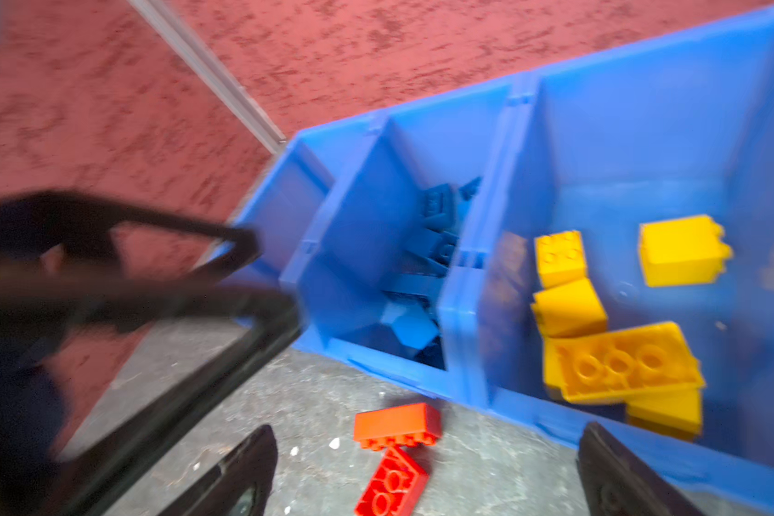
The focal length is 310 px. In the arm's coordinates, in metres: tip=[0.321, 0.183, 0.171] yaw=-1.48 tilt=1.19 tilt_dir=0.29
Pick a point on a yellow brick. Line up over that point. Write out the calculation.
Yellow brick: pixel (567, 307)
Spot straight below the gripper: (530, 495)
Gap right in the image: about 0.055 m
Gap up in the image: about 0.098 m
Image right, in the arm's axes = (cos(yaw), sin(yaw)) = (cos(-1.48), sin(-1.48)) = (0.091, -0.996)
Image up, in the arm's axes = (-sin(yaw), cos(yaw)) = (0.996, 0.091)
Move = gap right * image right + gap up * image up = 0.055 * (0.091, -0.996) + 0.098 * (0.996, 0.091) = (0.103, -0.046) m
New position = tip + move = (0.321, 0.183) + (0.103, -0.046) = (0.424, 0.137) m
Distance to move = sqrt(0.103^2 + (-0.046)^2) = 0.113 m
Lined up already (within 0.02 m)? 0.113 >= 0.02, so no
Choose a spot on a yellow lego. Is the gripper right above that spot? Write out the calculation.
Yellow lego: pixel (683, 251)
Spot straight below the gripper: (530, 495)
Gap right in the image: about 0.133 m
Gap up in the image: about 0.118 m
Image right, in the arm's axes = (cos(yaw), sin(yaw)) = (cos(-1.48), sin(-1.48)) = (0.091, -0.996)
Image up, in the arm's axes = (-sin(yaw), cos(yaw)) = (0.996, 0.091)
Move = gap right * image right + gap up * image up = 0.133 * (0.091, -0.996) + 0.118 * (0.996, 0.091) = (0.130, -0.122) m
New position = tip + move = (0.321, 0.183) + (0.130, -0.122) = (0.451, 0.061) m
Distance to move = sqrt(0.130^2 + (-0.122)^2) = 0.178 m
Lined up (within 0.02 m)? 0.178 >= 0.02, so no
